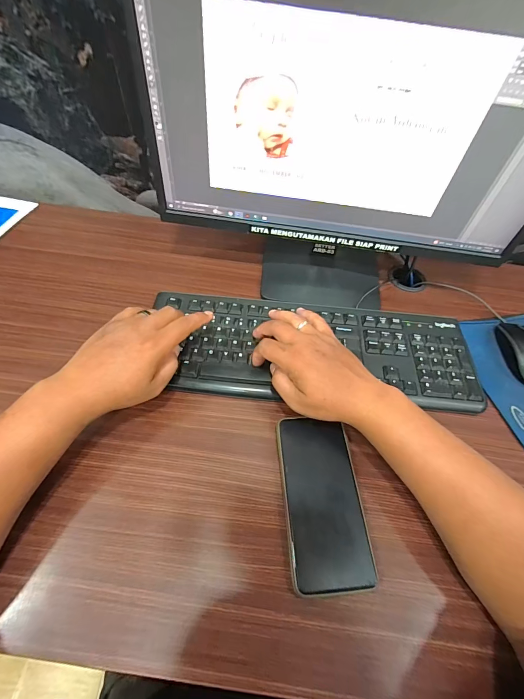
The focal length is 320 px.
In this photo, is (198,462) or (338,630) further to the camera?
(198,462)

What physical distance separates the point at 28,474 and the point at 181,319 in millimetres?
195

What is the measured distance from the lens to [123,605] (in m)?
0.272

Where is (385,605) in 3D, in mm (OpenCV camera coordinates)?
(109, 227, 283)

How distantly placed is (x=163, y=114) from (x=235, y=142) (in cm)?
8.6

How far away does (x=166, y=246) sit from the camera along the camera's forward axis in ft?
1.784

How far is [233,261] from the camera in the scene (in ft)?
1.793

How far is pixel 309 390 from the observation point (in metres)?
0.324

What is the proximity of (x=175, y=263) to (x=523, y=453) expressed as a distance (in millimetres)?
546

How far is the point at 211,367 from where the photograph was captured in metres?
0.395

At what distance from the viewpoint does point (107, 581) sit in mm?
281

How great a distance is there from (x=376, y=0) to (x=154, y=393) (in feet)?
1.367

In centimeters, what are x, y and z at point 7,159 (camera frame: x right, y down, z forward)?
(-45.4, -34.0, 57.0)

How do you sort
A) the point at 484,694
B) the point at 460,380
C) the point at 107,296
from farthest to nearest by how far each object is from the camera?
the point at 107,296 → the point at 460,380 → the point at 484,694

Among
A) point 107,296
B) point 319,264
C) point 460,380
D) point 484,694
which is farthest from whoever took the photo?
point 319,264

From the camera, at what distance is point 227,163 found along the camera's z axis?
398mm

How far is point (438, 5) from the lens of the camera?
0.278 metres

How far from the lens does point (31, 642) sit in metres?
0.255

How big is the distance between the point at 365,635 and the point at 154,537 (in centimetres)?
20.3

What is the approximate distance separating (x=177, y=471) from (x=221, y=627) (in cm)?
13.8

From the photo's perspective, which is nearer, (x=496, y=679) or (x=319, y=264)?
(x=496, y=679)

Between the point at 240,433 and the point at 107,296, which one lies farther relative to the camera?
the point at 107,296

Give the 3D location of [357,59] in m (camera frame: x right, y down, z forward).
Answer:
(0.092, -0.282, 0.310)
